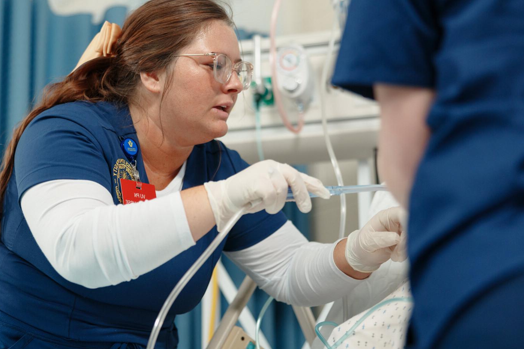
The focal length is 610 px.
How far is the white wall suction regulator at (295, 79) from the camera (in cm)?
186.5
